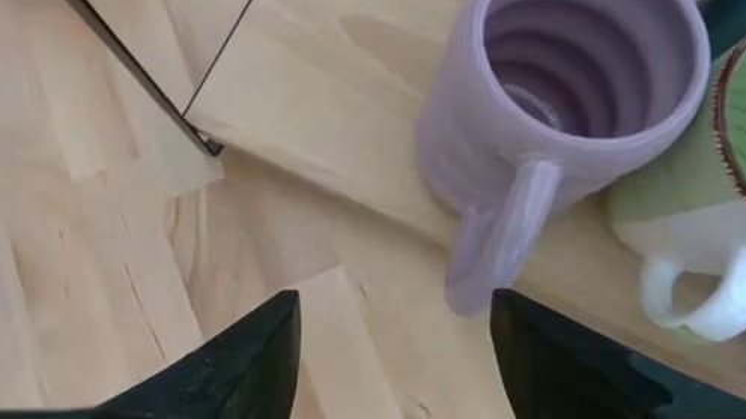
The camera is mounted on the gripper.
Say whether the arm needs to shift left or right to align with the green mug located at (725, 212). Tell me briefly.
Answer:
From what I can see, right.
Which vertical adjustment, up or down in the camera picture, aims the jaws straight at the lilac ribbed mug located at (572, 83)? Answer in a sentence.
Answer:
That's a move up.
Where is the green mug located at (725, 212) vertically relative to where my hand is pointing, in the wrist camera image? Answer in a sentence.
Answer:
Offset is 0.4 centimeters up.
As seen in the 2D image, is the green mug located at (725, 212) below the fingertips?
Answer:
No.
